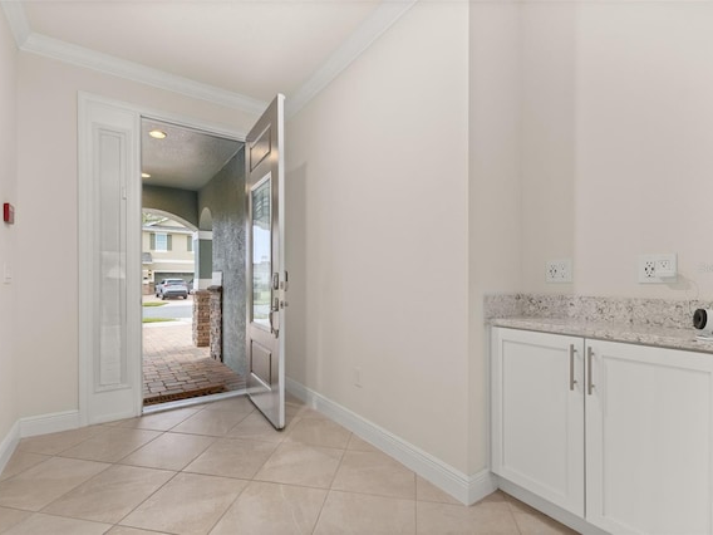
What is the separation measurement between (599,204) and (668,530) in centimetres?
131

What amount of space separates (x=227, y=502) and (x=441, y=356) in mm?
1269

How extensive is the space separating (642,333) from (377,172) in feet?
5.30

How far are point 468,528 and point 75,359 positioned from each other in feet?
9.03

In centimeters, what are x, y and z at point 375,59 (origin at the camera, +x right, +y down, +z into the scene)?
(12, -138, 243)

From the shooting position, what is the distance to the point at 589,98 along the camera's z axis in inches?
72.4

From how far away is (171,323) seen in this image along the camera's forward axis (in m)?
9.15

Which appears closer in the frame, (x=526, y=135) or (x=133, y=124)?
(x=526, y=135)

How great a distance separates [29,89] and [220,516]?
2.99 meters

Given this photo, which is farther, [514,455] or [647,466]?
[514,455]

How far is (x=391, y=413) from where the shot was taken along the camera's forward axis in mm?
2252

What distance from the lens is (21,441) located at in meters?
2.34

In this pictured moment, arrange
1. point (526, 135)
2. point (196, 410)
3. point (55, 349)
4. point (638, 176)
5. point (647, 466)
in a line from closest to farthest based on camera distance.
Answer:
point (647, 466) → point (638, 176) → point (526, 135) → point (55, 349) → point (196, 410)

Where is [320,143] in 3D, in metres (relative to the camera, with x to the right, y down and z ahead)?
(-0.30, -1.02, 3.01)

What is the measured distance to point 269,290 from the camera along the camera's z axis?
9.17ft

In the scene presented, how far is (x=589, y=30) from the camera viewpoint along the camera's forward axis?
6.04 feet

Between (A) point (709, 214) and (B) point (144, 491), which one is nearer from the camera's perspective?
(A) point (709, 214)

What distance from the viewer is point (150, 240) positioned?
19418 mm

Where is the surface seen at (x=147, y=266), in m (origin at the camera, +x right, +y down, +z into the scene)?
(-11.13, -0.03, 19.05)

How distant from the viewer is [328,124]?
115 inches

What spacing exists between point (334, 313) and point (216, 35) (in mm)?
2140

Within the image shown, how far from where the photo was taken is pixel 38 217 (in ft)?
8.09

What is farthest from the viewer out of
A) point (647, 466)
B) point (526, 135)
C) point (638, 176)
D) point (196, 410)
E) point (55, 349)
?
point (196, 410)
